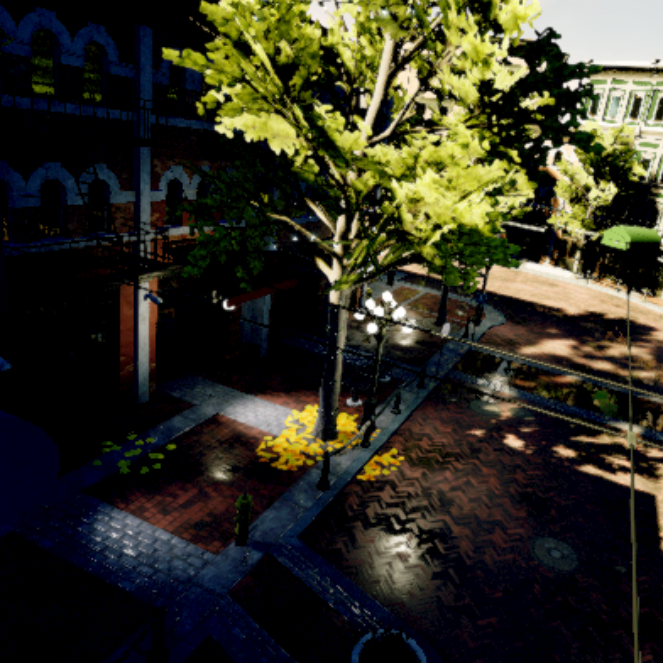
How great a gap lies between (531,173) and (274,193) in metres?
28.1

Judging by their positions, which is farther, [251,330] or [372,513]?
[251,330]

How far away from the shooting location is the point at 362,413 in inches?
580

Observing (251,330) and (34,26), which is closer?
(34,26)

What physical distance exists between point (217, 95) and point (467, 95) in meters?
4.48

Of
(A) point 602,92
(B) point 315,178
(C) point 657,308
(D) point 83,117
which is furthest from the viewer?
(A) point 602,92

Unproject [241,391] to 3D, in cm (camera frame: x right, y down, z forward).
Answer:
(-233, 163, 1530)

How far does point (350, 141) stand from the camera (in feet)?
28.2

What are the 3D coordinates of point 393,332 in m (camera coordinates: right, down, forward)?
(2.55, 0.03, 21.06)

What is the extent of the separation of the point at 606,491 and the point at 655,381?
9.34 m

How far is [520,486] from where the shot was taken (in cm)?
1236

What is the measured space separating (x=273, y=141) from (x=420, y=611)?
28.2ft

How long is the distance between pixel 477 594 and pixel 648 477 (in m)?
6.91

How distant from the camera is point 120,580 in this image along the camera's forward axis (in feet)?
29.7

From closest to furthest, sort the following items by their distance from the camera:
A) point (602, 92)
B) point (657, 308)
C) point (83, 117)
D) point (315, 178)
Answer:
point (315, 178) < point (83, 117) < point (657, 308) < point (602, 92)

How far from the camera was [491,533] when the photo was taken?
35.3ft

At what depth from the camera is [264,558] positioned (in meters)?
9.64

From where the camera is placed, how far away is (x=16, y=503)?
5901 mm

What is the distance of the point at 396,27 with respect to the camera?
8392mm

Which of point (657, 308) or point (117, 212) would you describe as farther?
point (657, 308)

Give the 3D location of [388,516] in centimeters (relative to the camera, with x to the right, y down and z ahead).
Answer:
(123, 378, 1105)

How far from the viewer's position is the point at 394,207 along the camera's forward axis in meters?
9.32

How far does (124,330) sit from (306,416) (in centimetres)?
477
